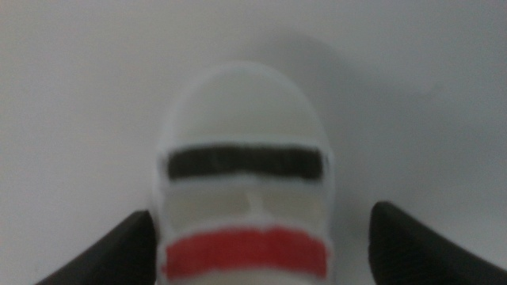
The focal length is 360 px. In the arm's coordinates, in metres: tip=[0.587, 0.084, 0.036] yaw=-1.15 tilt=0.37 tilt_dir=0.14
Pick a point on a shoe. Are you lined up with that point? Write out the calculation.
Shoe: at (244, 201)
Going straight down, the gripper lands at: (265, 236)
Error right in the picture ~ -0.007 m
Error up in the picture ~ 0.015 m
Picture right, in the arm's axes = (cos(yaw), sin(yaw)) = (cos(-1.15), sin(-1.15)) = (0.408, -0.913)
Picture up, in the arm's axes = (-sin(yaw), cos(yaw)) = (0.913, 0.408)
Move = error right * picture right + error up * picture up = -0.007 * (0.408, -0.913) + 0.015 * (0.913, 0.408) = (0.011, 0.013) m
Target = tip + move = (0.587, 0.084) + (0.011, 0.013) = (0.598, 0.097) m
Length of the move = sqrt(0.011**2 + 0.013**2) = 0.017 m
Lined up (within 0.02 m)? 0.017 < 0.02, so yes
